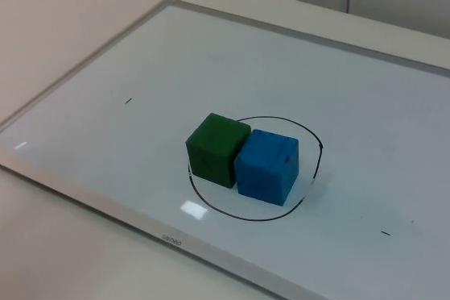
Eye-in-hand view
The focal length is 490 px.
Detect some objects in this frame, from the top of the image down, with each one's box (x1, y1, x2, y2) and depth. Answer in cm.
1. green cube: [186, 114, 251, 188]; 49.0 cm
2. blue cube: [234, 130, 299, 206]; 46.9 cm

